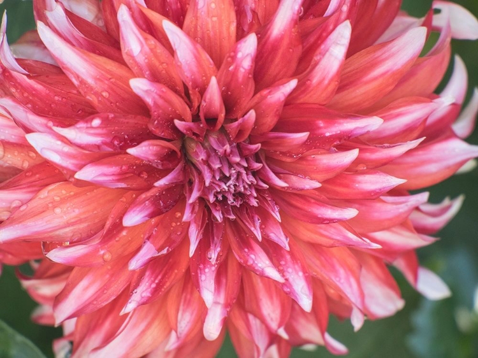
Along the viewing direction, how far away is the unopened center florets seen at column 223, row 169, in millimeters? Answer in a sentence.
The depth of the unopened center florets seen at column 223, row 169 is 243 mm.
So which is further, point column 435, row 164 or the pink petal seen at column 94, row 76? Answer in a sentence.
Of the two, point column 435, row 164 and the pink petal seen at column 94, row 76, the farther is point column 435, row 164.
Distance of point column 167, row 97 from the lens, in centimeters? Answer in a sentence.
Point column 167, row 97 is at a depth of 23.3 cm.
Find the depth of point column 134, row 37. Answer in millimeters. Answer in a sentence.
From where the picture was taken, point column 134, row 37 is about 230 mm away.
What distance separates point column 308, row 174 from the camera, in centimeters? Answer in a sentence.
Along the camera's viewing axis, point column 308, row 174 is 25.2 cm out.
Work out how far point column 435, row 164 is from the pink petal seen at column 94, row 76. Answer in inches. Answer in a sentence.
Measured point to point, point column 435, row 164 and the pink petal seen at column 94, row 76 are 5.4 in apart.
